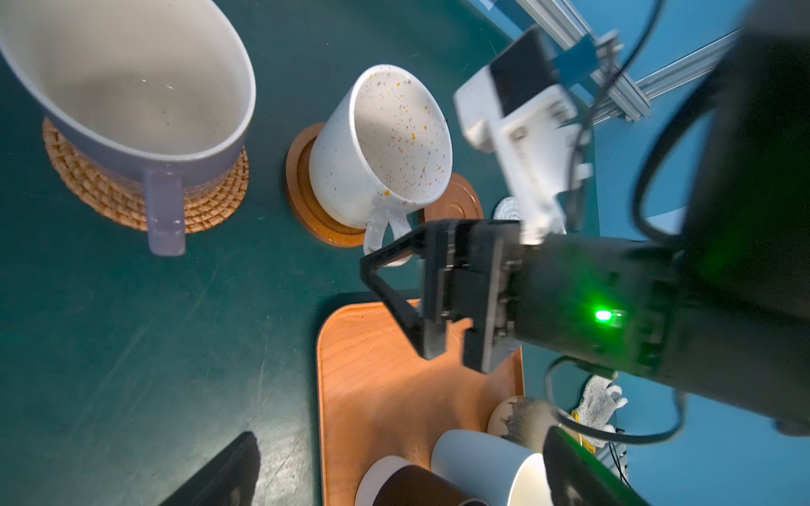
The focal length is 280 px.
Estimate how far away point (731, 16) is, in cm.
50.5
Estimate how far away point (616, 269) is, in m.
0.109
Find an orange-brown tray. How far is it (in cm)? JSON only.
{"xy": [392, 399], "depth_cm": 29.1}
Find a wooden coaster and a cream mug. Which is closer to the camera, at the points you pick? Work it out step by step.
Wooden coaster: at (325, 227), depth ≈ 25.0 cm
Cream mug: at (136, 72), depth ≈ 17.5 cm
Comparison: 17.5 < 25.0
Closer to the camera: cream mug
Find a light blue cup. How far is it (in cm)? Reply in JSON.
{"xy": [496, 469], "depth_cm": 25.2}
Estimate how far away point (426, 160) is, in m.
0.223
